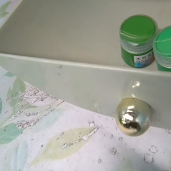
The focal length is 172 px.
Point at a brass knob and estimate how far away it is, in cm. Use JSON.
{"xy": [132, 119], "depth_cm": 10.1}
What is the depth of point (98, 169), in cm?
15.3
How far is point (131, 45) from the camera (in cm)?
15.1
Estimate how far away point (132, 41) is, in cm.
15.0
